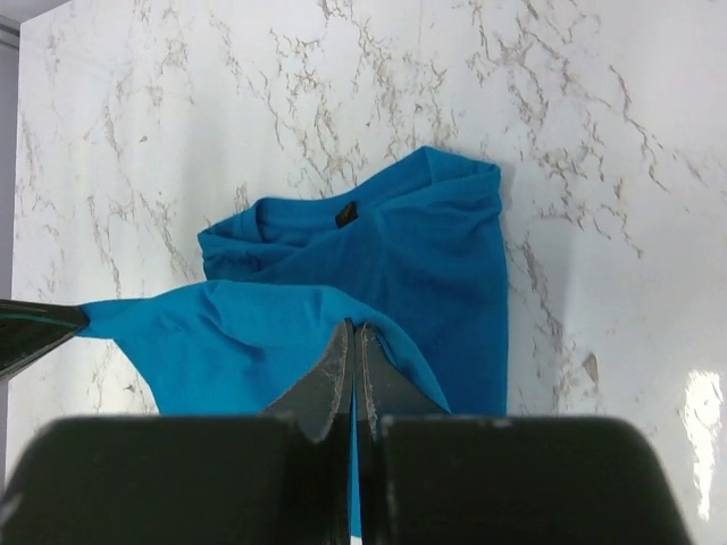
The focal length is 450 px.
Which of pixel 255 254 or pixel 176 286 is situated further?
pixel 176 286

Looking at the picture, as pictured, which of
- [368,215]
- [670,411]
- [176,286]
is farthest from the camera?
[176,286]

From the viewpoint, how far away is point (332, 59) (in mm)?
317

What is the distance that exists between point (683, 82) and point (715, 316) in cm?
11.2

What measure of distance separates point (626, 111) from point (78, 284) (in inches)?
21.40

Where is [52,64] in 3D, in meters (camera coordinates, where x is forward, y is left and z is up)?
(0.534, 0.375, 0.255)

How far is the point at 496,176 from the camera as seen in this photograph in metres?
0.25

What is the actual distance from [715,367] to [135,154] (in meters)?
0.49

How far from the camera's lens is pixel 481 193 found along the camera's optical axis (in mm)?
248

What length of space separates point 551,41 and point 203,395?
276 mm

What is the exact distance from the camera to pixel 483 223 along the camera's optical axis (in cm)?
24.8

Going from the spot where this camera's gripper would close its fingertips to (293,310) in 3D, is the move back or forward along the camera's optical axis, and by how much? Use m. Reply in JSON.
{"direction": "forward", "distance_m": 0.038}

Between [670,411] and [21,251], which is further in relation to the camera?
[21,251]

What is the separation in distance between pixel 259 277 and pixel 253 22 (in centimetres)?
20.9

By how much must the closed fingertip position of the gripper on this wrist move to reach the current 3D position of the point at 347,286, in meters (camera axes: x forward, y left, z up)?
(0.142, 0.007, 0.012)

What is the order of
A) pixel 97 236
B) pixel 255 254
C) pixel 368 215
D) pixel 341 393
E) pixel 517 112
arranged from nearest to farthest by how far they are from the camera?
pixel 341 393, pixel 517 112, pixel 368 215, pixel 255 254, pixel 97 236

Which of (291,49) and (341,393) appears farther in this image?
(291,49)

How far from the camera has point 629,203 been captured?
0.22m

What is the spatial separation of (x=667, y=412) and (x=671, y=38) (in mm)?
181

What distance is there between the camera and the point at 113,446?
0.03 metres

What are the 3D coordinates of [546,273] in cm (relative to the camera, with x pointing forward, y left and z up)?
(24.2, -10.1, 0.0)

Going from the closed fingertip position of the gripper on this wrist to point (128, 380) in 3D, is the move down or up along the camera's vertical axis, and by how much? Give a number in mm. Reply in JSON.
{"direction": "down", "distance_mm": 89}

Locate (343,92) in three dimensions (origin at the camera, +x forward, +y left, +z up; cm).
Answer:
(31.2, 1.2, 12.8)

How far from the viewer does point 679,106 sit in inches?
8.28

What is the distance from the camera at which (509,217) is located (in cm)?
25.2

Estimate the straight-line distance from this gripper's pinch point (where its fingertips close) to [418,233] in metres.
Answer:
0.12

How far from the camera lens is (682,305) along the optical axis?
210 mm
